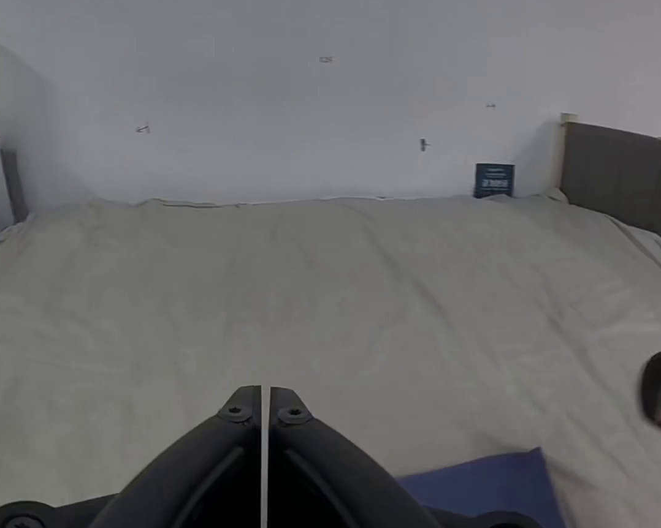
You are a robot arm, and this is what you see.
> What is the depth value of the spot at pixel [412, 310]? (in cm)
52.5 cm.
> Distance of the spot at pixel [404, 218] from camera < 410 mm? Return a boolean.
false
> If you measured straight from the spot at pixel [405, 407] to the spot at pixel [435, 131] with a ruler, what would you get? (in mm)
Approximately 1037 mm.
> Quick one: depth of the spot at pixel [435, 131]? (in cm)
Roughly 114.3 cm.
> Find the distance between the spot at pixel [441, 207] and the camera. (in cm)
Looks like 105.2 cm.
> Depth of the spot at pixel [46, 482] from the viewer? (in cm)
The depth is 20.7 cm.
